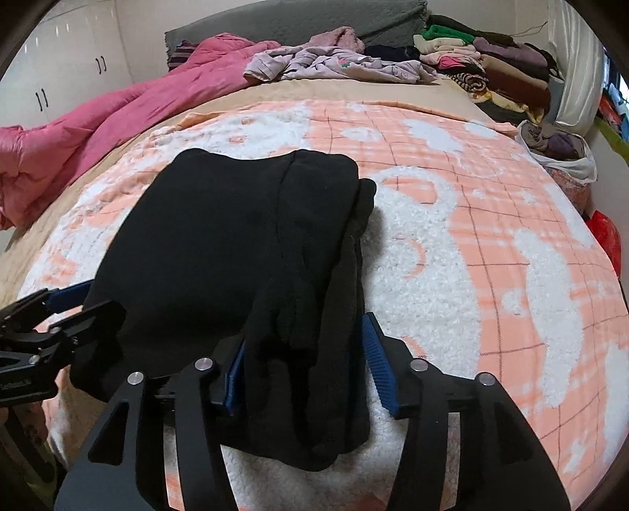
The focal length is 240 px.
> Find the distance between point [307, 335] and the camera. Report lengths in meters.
Roughly 0.099 m.
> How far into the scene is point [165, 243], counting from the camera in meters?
Roughly 0.144 m.
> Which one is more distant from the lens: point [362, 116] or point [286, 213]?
Point [362, 116].
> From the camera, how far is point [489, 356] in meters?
Roughly 0.115 m.
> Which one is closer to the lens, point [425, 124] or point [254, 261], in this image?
Point [254, 261].
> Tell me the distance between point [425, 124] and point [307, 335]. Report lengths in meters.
Roughly 0.445 m.
